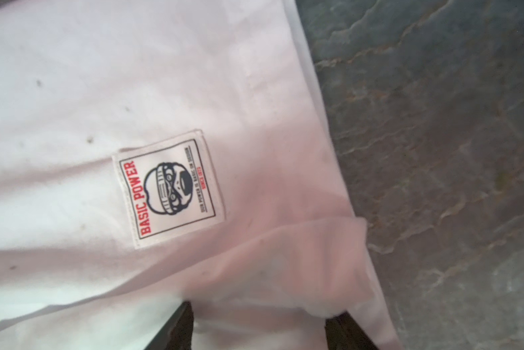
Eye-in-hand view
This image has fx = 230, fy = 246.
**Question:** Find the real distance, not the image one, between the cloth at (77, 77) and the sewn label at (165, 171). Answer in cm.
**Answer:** I'd say 5.3 centimetres.

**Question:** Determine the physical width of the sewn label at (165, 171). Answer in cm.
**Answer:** Close to 3.9 centimetres.

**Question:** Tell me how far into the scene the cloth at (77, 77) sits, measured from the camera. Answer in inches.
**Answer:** The cloth at (77, 77) sits about 3.8 inches away.

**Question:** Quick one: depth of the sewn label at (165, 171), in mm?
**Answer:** Roughly 98 millimetres.

